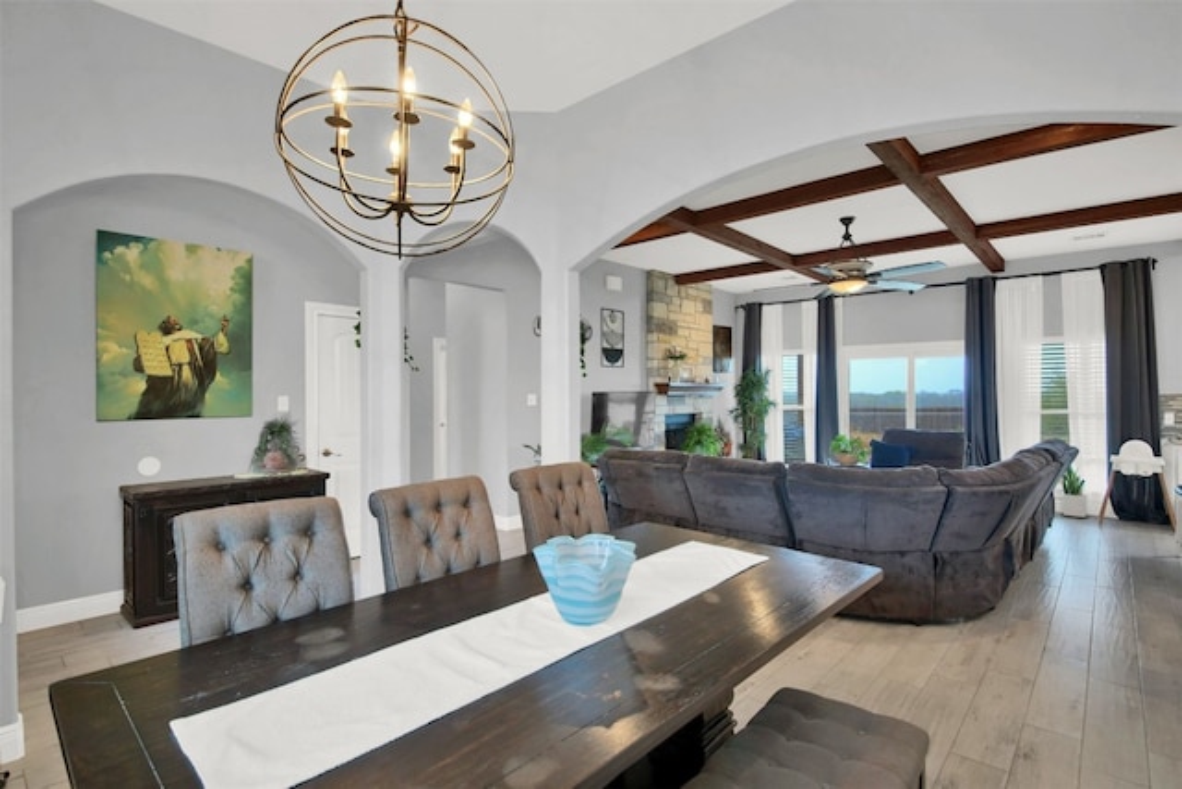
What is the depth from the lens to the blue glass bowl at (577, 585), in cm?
159.8
